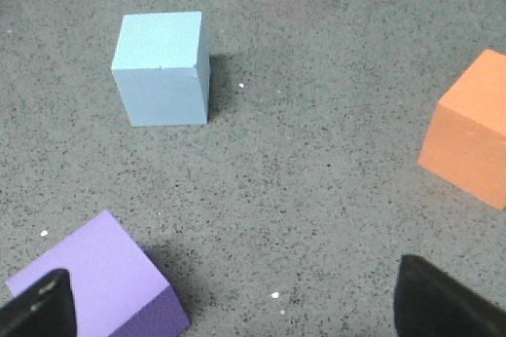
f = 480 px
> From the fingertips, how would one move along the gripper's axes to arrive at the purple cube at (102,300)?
2.6 inches to the left; 2.8 inches down; 3.9 inches forward
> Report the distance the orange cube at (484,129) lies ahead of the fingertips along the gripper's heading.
approximately 6.6 inches
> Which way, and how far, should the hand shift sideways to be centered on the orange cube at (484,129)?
5.5 inches to the right
